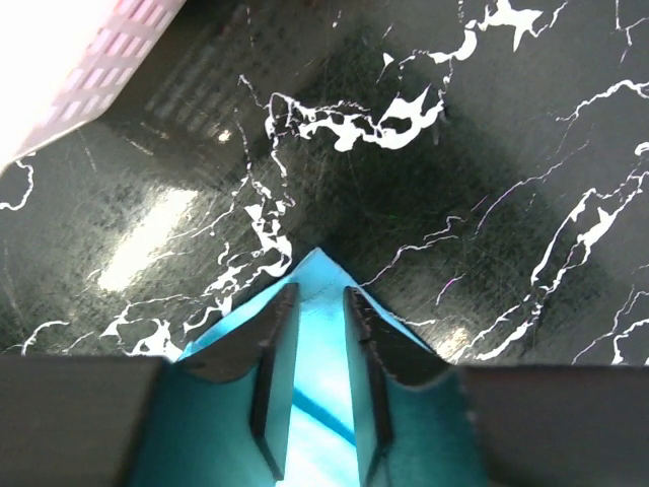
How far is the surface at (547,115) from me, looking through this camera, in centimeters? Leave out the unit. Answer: 14.8
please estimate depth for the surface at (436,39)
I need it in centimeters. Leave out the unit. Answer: 14.0
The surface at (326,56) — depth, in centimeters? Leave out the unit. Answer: 14.1
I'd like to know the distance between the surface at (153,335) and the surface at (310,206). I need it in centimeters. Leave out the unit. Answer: 8.8
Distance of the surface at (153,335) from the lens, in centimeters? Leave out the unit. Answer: 17.0
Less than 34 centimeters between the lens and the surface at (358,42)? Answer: yes
